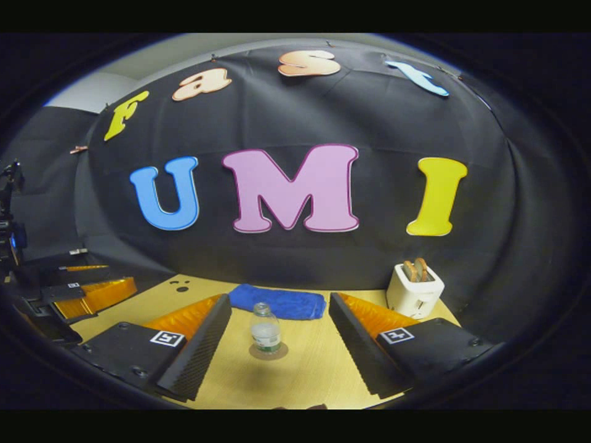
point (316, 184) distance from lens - 0.677 metres.
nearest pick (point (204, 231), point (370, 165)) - Point (370, 165).
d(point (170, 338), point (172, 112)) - 0.931 metres.
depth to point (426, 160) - 0.600 metres.
